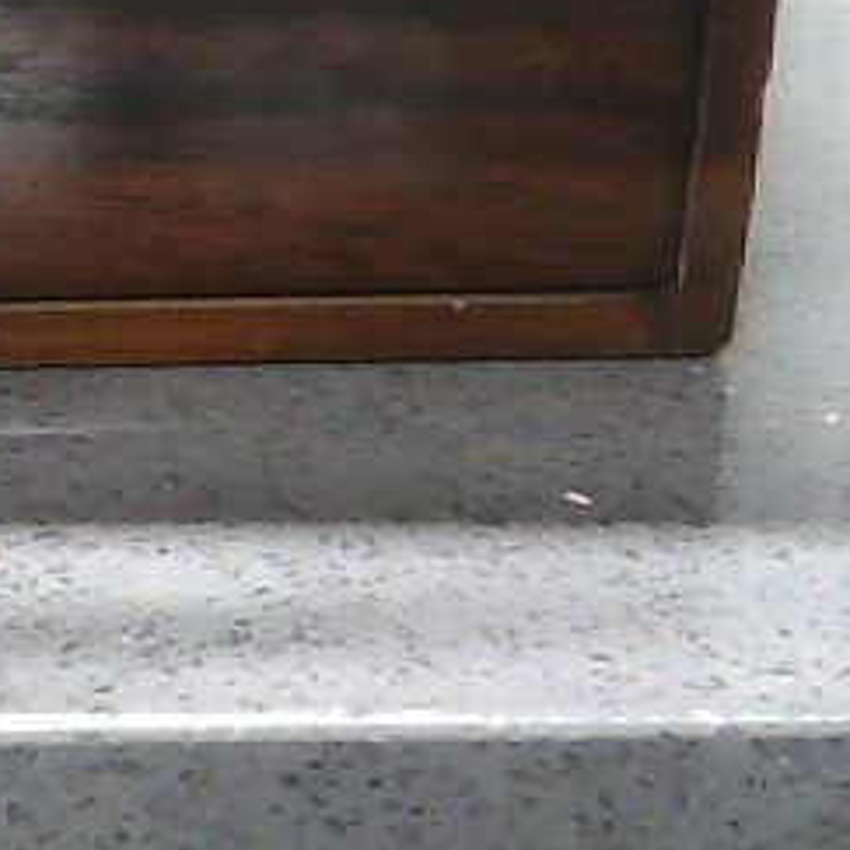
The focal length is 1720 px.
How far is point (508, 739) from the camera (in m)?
0.24
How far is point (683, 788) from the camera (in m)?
0.24
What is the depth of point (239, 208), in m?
0.34
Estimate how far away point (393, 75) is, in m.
0.33
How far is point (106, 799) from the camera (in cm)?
24.1
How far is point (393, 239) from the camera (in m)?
0.34
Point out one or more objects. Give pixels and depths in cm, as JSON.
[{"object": "lower wooden drawer", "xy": [337, 68], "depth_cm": 32.5}]
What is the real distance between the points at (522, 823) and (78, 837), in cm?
6.3
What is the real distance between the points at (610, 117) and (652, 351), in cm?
4.9
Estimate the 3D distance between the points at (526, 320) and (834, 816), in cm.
12.8
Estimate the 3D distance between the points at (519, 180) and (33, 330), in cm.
10.0
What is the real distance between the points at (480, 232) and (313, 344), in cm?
4.0
